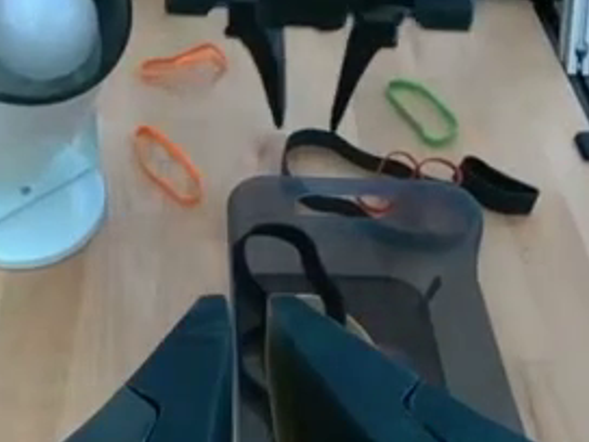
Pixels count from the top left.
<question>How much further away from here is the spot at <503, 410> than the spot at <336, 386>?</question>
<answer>286 mm</answer>
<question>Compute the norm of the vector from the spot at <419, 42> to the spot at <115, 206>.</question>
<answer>320 mm</answer>
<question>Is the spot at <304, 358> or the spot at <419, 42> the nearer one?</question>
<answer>the spot at <304, 358></answer>
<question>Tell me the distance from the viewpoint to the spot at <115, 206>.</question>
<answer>460 mm</answer>
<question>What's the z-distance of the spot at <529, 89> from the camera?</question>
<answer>609 mm</answer>
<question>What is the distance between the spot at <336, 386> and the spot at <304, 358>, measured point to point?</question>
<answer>10 mm</answer>
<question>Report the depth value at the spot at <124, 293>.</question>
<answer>419 mm</answer>
